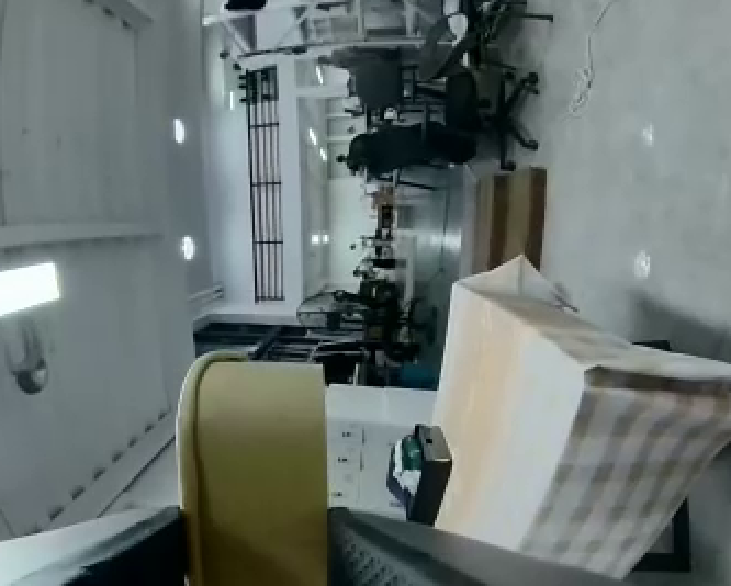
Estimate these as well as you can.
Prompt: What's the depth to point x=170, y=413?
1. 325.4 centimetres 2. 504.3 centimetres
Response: 1

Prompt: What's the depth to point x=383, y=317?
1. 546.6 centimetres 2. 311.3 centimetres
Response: 1

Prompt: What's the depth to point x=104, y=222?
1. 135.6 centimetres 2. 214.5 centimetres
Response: 2

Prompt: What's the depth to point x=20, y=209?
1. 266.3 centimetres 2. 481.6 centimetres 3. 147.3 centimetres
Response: 3

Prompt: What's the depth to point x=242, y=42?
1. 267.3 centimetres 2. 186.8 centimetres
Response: 1

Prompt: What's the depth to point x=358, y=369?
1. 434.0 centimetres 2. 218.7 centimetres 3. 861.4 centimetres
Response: 1

